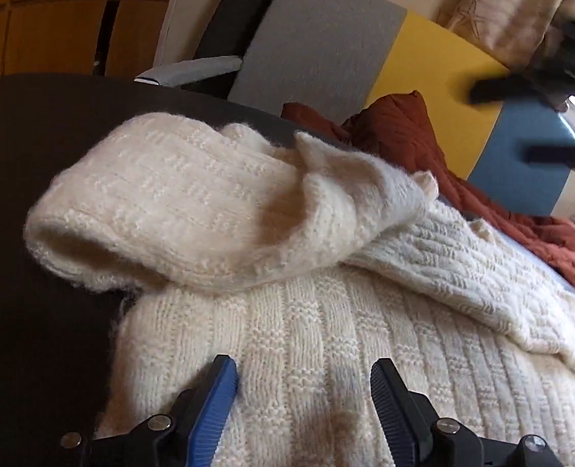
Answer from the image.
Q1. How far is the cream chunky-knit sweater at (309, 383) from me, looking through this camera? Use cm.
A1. Close to 11.0 cm.

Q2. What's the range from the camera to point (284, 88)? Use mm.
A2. Looks like 824 mm.

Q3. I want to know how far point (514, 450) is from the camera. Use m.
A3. It's 0.051 m away.

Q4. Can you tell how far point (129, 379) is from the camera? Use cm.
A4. It's about 8.8 cm away.

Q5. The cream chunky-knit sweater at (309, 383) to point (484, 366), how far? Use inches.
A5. Approximately 4.3 in.

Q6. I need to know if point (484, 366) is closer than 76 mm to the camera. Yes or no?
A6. no

